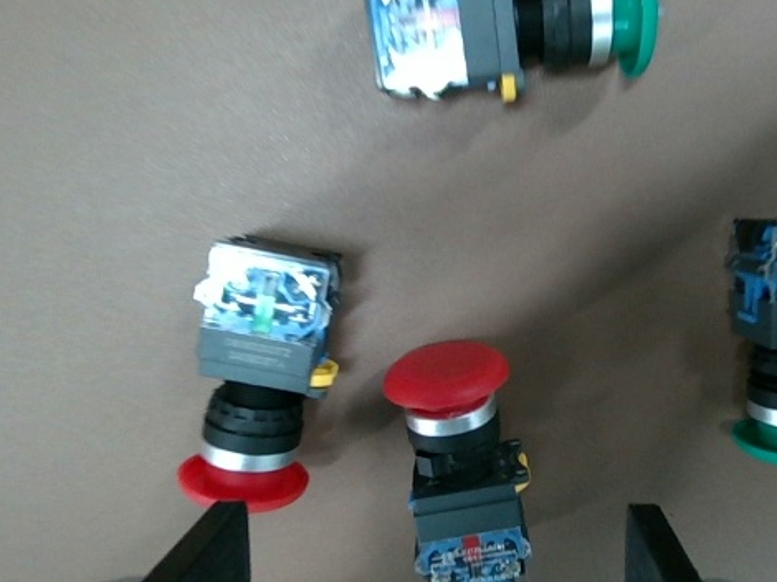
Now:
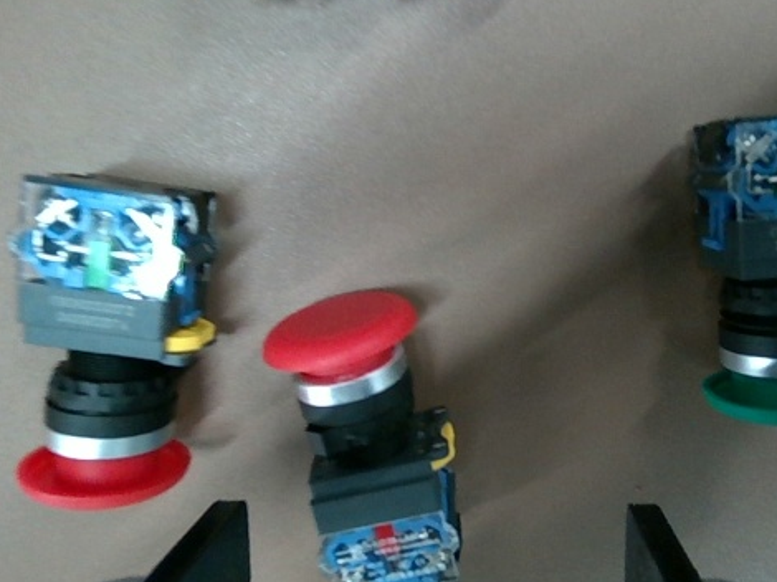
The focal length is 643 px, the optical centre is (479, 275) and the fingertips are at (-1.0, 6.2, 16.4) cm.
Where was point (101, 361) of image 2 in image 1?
[254, 391]
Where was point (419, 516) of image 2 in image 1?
[501, 530]
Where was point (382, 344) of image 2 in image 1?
[482, 390]
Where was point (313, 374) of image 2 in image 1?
[425, 410]
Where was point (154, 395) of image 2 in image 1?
[292, 421]
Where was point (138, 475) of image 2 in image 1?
[273, 487]
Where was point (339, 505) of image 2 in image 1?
[437, 518]
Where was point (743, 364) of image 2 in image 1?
[767, 416]
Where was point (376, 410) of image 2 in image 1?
[473, 443]
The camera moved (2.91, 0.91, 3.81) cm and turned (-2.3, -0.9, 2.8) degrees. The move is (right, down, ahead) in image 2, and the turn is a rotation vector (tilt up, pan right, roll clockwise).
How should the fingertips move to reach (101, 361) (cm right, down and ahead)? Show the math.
Same point in image 1: (254, 391)
Lens distortion: small
Without the rotation = (254, 391) rotated by (2.3, 0.9, -2.8) degrees = (272, 374)
Shift in x = 272 − 101 = 171 px
Pixels from centre = 272 − 479 = -207 px
Depth = (focal length × move right − pixels from centre × move ahead) ÷ shift = (643 × 2.91 − (-207) × 3.81) ÷ 171 = (1871.13 − (-788.67)) ÷ 171 = 2659.8 ÷ 171 = 15.6 cm
Right of the camera = (x − centre x) × depth ÷ focal length = (101 − 479) × 15.6 ÷ 643 = -9.2 cm
Down from the camera = (y − centre y) × depth ÷ focal length = (361 − 275) × 15.6 ÷ 643 = 2.1 cm
From the fingertips = (right, down, depth) − fingertips = (-9.2, 2.1, 15.6) − (-1.0, 6.2, 16.4) = (-8.2, -4.1, -0.8) cm
Between the fingers? no
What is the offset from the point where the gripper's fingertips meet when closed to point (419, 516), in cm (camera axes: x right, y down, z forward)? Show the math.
Same point in image 1: (501, 530)
Lens distortion: small
Without the rotation = (501, 530) rotated by (2.3, 0.9, -2.8) degrees = (522, 499)
Shift in x = 522 − 419 = 103 px
Pixels from centre = 522 − 479 = 43 px
Depth = (focal length × move right − pixels from centre × move ahead) ÷ shift = (643 × 2.91 − 43 × 3.81) ÷ 103 = (1871.13 − 163.83) ÷ 103 = 1707.3 ÷ 103 = 16.6 cm
Right of the camera = (x − centre x) × depth ÷ focal length = (419 − 479) × 16.6 ÷ 643 = -1.5 cm
Down from the camera = (y − centre y) × depth ÷ focal length = (516 − 275) × 16.6 ÷ 643 = 6.2 cm
From the fingertips = (right, down, depth) − fingertips = (-1.5, 6.2, 16.6) − (-1.0, 6.2, 16.4) = (-0.5, 0.0, 0.2) cm
Between the fingers? yes
